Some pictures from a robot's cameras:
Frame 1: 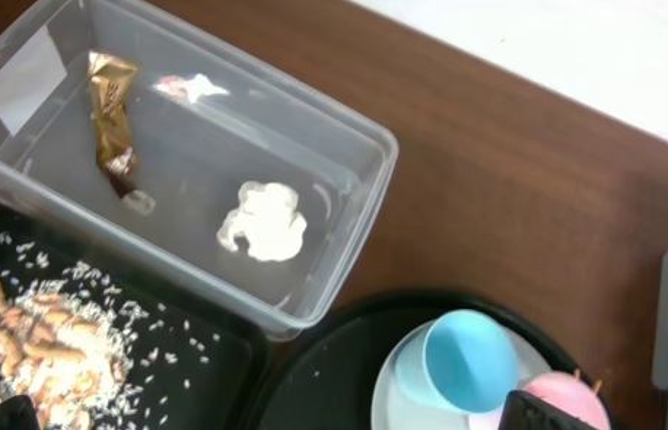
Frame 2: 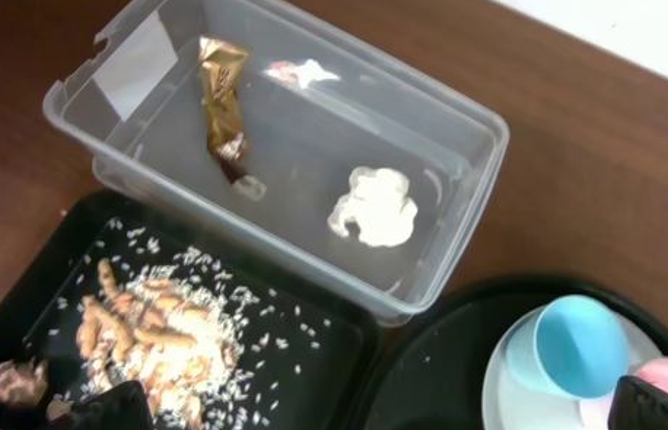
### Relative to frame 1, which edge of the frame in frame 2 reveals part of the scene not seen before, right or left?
left

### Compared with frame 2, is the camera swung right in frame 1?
yes

